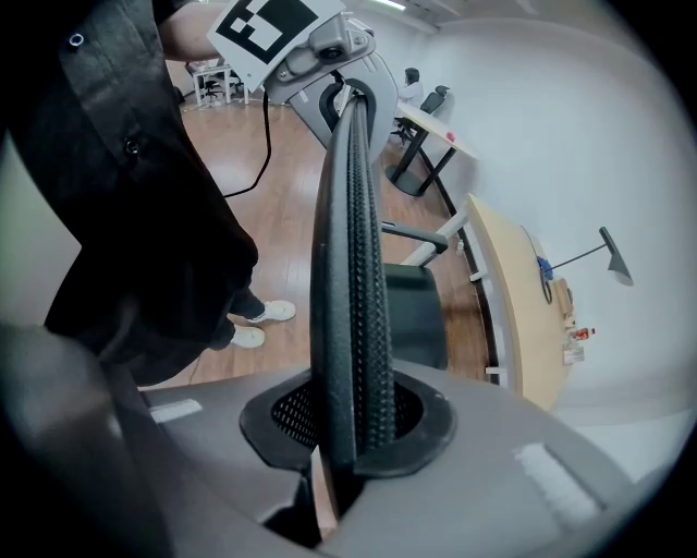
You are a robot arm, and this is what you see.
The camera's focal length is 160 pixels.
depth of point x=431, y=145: 217 centimeters
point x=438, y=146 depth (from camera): 203 centimeters
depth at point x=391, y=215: 156 centimeters
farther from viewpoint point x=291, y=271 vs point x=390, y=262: Point x=390, y=262
